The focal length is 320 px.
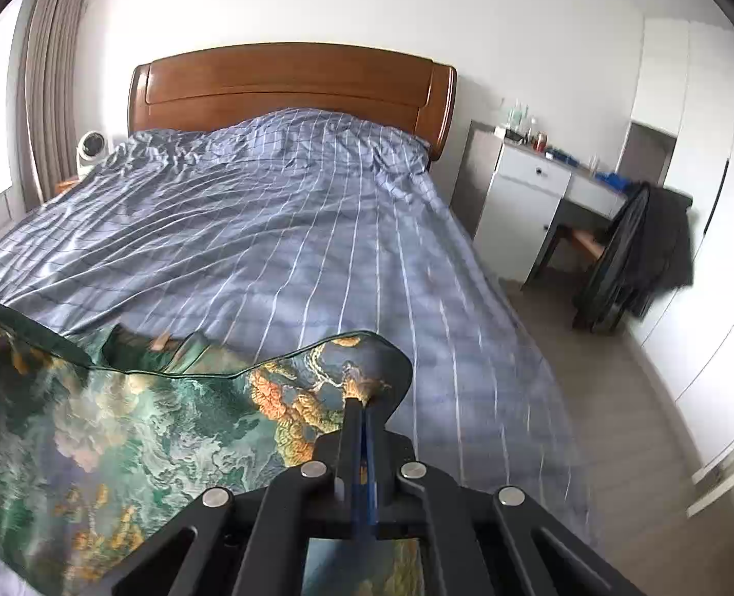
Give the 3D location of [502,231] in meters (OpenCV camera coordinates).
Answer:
(0.670, -0.339, 1.448)

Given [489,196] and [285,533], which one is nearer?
[285,533]

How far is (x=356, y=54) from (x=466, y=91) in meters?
0.632

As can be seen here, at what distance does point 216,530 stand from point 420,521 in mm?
45

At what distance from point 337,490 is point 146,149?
161.3cm

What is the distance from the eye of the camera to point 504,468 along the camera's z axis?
26.5 centimetres

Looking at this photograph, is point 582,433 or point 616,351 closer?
point 582,433

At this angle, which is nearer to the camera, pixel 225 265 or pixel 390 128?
pixel 225 265

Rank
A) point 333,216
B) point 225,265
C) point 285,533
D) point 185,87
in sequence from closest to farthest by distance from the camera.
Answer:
point 285,533
point 225,265
point 333,216
point 185,87

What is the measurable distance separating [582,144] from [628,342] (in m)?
1.305

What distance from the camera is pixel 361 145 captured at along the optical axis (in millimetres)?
1153

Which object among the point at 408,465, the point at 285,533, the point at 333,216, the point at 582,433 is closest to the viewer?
the point at 285,533

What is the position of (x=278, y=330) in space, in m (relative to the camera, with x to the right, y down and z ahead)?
(-0.115, 0.042, 0.400)

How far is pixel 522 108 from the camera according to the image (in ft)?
4.798

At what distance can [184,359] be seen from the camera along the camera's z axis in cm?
30.3

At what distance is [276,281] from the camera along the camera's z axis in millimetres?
489

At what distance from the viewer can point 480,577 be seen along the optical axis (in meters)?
0.036

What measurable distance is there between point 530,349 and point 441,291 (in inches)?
6.98

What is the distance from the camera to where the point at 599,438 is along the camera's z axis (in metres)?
0.913

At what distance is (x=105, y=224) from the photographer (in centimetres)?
58.9

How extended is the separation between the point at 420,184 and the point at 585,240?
1.148m

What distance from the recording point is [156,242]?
1.775ft

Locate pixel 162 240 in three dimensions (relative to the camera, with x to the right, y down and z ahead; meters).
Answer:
(-0.420, -0.126, 0.547)
